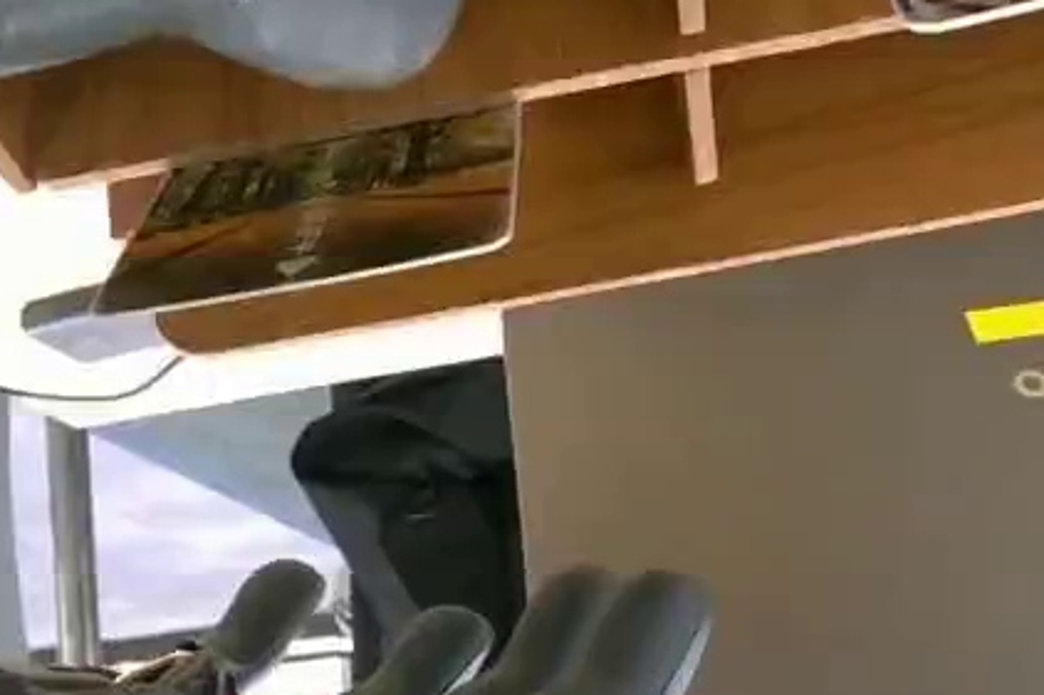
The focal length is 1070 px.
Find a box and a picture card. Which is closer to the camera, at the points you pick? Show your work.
Box: pixel (988, 124), depth ≈ 16.3 cm
Picture card: pixel (322, 199), depth ≈ 14.2 cm
Depths: 14.2 < 16.3
Closer: picture card
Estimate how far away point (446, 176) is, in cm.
13.9
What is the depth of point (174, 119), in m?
0.158
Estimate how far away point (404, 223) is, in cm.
13.2
